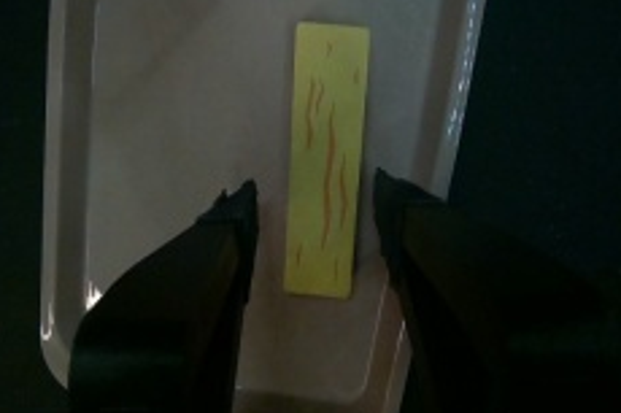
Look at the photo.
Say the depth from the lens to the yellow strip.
15.0 cm
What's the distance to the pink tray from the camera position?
16.1 cm
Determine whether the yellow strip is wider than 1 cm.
yes
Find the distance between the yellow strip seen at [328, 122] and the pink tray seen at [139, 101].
7.2 cm
